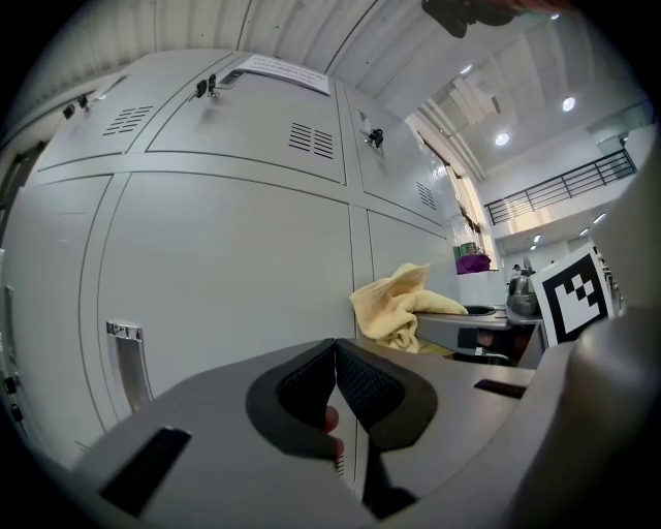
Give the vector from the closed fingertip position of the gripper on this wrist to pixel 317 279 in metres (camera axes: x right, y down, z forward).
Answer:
(-0.022, -0.037, 0.045)

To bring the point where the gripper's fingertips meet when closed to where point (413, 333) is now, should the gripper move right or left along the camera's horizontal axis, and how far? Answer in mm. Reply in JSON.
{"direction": "right", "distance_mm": 79}

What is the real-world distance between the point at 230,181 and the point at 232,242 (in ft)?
0.216

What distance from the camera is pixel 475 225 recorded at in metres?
3.388

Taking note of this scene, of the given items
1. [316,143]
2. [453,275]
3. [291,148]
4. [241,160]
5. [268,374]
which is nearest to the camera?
[268,374]

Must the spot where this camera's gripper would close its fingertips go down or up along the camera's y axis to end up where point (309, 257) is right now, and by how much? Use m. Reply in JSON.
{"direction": "up", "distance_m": 0.059}

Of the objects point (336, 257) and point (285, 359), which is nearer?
point (285, 359)

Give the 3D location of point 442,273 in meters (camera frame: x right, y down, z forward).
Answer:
(0.232, 0.020, 0.288)

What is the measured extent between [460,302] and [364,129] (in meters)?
0.458

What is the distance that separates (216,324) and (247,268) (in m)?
0.055

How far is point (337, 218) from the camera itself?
0.598 feet

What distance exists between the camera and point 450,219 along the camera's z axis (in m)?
0.526

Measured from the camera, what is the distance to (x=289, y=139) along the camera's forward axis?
17.3 cm

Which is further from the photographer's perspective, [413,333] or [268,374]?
[413,333]

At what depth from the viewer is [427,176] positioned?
1.202 ft

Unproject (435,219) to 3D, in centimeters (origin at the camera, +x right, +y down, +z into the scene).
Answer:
(24.4, -10.4, 32.1)

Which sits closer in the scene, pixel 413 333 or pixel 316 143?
pixel 413 333

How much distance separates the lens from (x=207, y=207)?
0.116 metres

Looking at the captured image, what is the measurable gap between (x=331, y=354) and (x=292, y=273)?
0.080 metres

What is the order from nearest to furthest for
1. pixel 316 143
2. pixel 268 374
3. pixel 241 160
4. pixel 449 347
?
pixel 268 374
pixel 449 347
pixel 241 160
pixel 316 143

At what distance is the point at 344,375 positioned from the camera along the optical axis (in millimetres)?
89

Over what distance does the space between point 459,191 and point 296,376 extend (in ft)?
18.125

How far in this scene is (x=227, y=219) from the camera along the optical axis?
0.408 ft

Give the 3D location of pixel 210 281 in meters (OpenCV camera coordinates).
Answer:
(-0.100, 0.015, 0.109)

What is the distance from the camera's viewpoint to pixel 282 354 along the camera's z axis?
81 mm

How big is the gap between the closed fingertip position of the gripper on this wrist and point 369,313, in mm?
57

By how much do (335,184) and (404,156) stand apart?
274 mm
